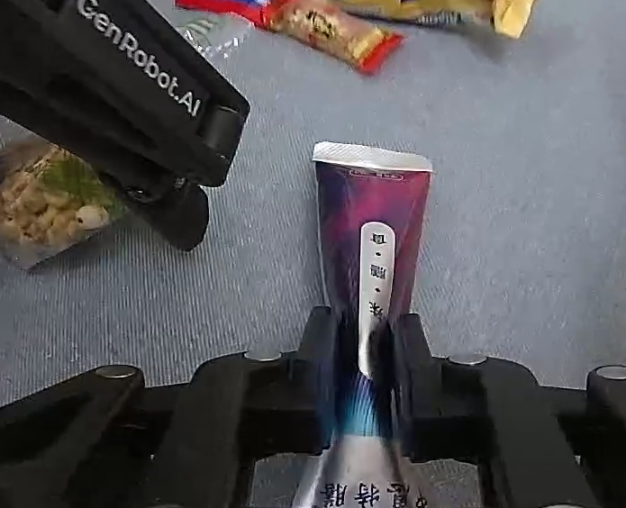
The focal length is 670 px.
Query: Is the point at (490, 419) nearer than 140 millimeters to the camera or not? Yes or no?
Result: Yes
Query: closer one? the point at (433, 145) / the point at (286, 309)
Result: The point at (286, 309)
Query: Distance of the point at (172, 377) from the lens?
Result: 194 millimeters
Query: Is it the case that the point at (405, 23) lies farther from the camera than the point at (157, 261)? Yes or no?
Result: Yes
